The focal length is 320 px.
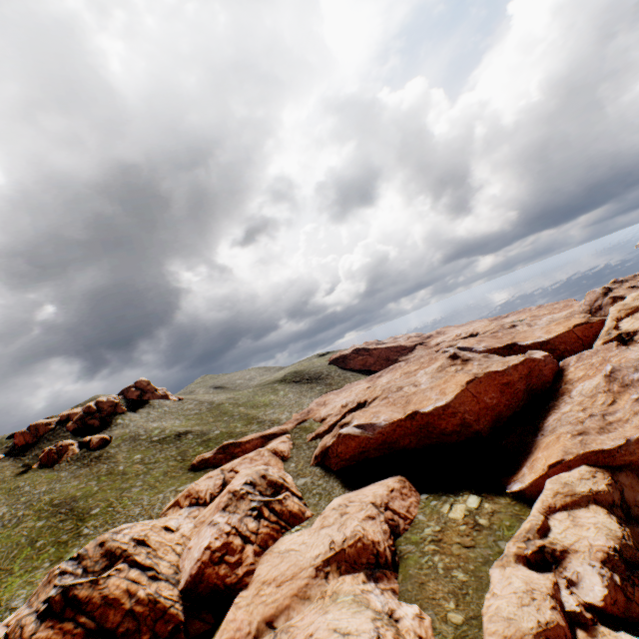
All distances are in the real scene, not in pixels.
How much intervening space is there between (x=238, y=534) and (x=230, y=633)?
26.7ft

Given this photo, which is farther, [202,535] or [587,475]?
[202,535]

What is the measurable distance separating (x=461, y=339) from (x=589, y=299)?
3058 centimetres

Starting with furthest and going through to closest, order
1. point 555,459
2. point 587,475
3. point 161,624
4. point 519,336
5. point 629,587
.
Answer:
point 519,336, point 555,459, point 587,475, point 161,624, point 629,587

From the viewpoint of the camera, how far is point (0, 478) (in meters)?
57.3

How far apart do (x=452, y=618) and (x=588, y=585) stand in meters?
10.0

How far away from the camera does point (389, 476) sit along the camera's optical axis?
141 feet

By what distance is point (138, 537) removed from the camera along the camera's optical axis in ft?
109

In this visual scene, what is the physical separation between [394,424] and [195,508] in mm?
28968

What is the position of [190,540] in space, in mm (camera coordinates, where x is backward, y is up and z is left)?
(-35906, -24854, 14531)

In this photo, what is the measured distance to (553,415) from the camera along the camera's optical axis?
4212 cm

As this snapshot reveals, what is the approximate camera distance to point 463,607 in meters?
25.1

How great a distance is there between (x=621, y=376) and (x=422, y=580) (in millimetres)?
33135

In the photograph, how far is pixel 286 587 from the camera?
27.7 m

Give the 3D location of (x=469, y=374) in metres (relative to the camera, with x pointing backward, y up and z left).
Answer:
(-47.50, -8.24, -22.34)

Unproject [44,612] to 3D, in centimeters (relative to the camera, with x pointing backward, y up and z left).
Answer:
(-2597, -2382, 2236)

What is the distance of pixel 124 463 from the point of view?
192 feet

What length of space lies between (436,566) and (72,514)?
49.8 meters

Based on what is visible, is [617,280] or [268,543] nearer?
[268,543]

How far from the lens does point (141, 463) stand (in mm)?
58000

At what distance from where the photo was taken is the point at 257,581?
29.0m

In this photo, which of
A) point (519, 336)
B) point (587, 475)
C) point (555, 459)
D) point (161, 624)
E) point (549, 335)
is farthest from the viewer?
point (519, 336)
